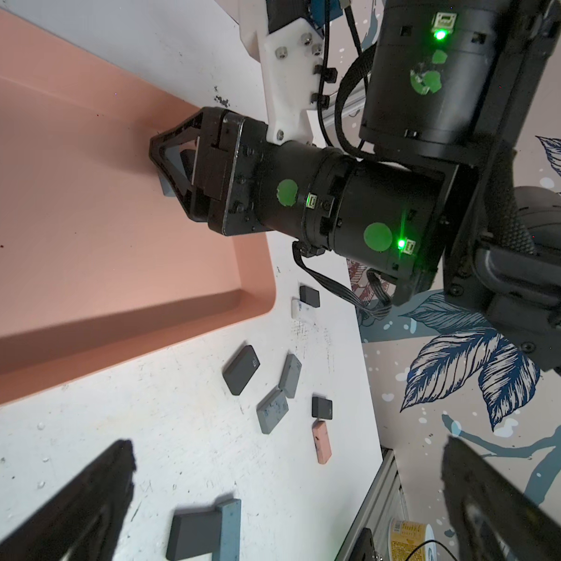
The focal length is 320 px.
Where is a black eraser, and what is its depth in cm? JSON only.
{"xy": [239, 370], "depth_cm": 31.6}
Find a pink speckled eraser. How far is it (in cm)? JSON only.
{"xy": [320, 431], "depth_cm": 43.0}
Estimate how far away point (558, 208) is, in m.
0.162
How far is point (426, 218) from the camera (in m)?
0.155
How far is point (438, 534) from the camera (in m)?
0.639
